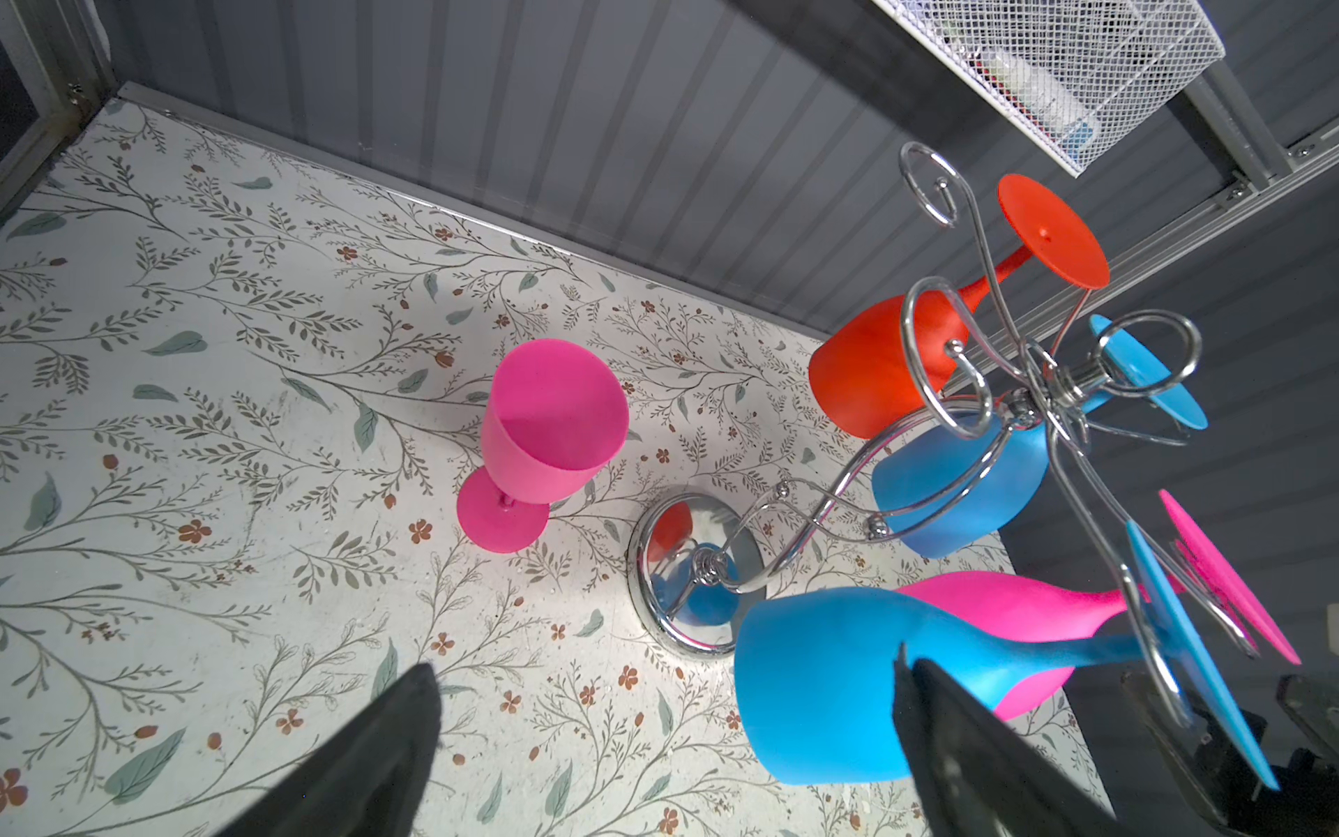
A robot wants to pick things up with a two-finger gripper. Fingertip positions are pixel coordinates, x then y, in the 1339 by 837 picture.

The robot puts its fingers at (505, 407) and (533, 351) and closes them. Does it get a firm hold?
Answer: No

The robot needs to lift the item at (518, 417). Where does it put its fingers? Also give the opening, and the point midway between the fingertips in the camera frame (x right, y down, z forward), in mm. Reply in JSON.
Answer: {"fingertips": [[484, 387], [609, 471]], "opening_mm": 90, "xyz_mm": [-75, 7, 293]}

